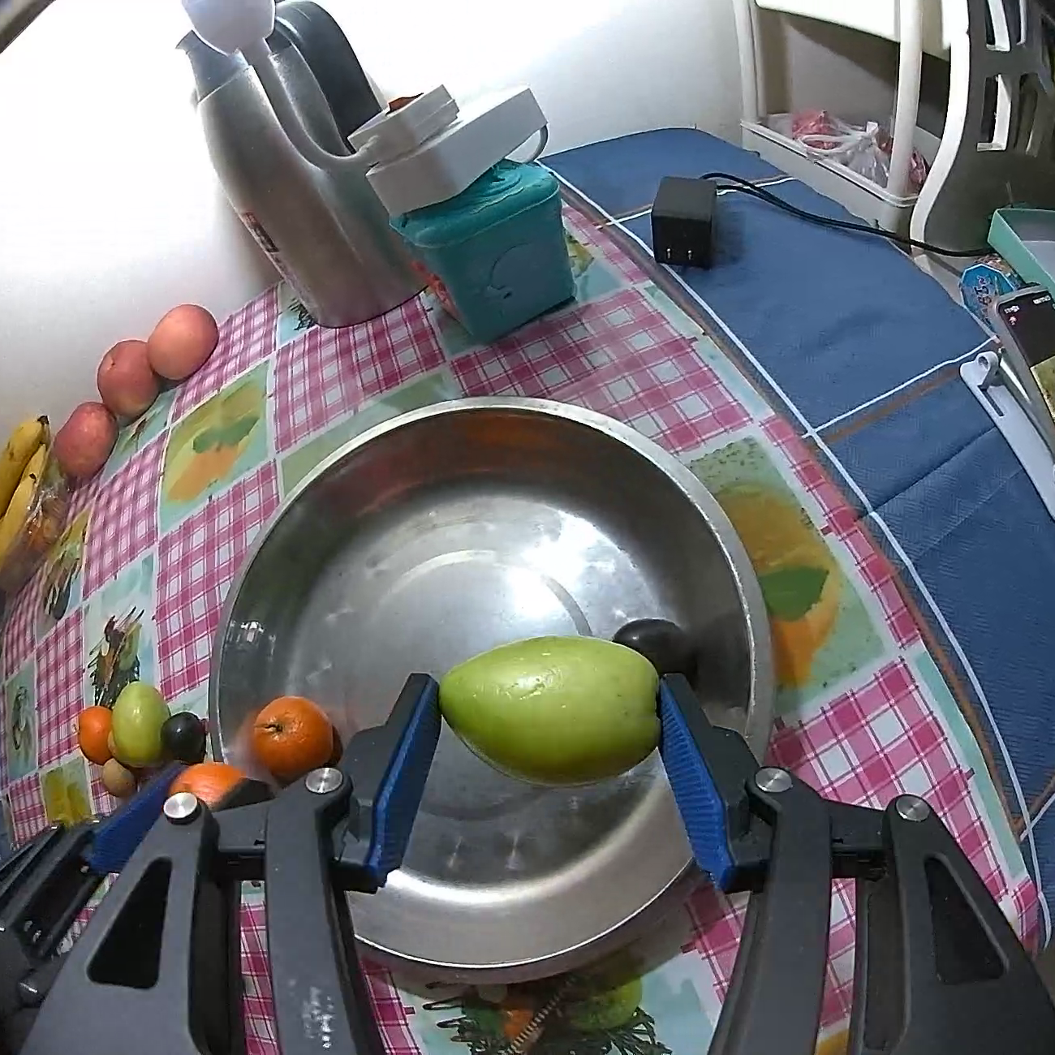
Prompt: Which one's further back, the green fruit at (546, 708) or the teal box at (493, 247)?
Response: The teal box.

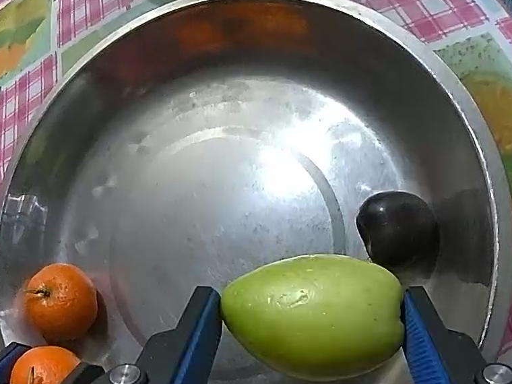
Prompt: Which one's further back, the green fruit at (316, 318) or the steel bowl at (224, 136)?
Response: The steel bowl.

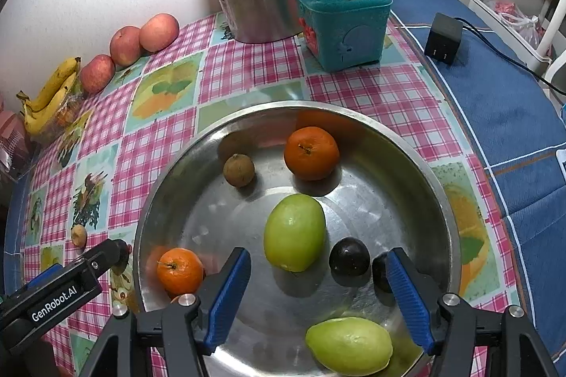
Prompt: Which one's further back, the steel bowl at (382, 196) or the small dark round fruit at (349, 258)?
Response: The steel bowl.

